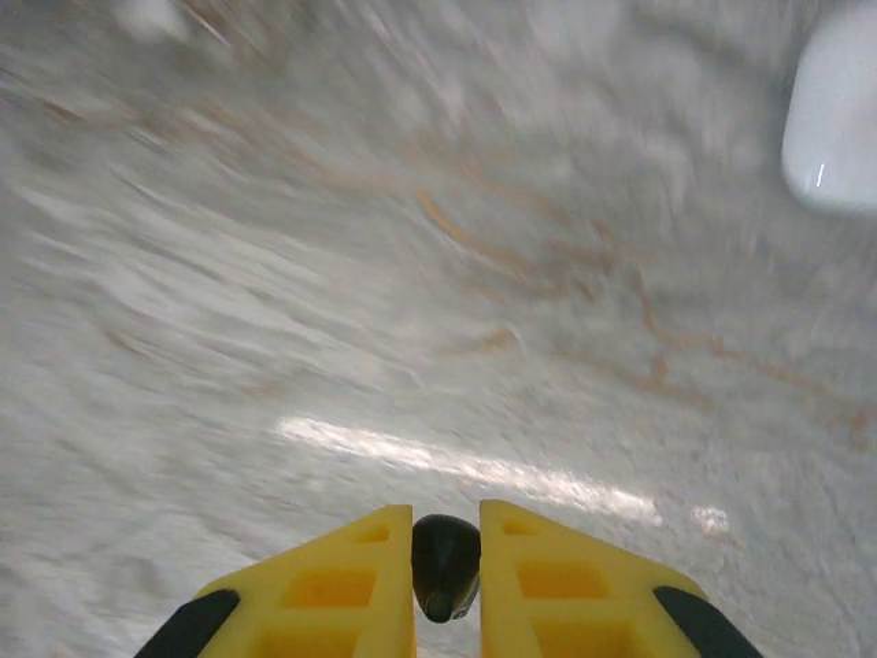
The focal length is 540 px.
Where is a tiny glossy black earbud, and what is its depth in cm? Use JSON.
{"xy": [446, 542], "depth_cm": 8.8}
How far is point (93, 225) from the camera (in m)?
0.192
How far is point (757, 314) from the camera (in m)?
0.142
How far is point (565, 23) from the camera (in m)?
0.140
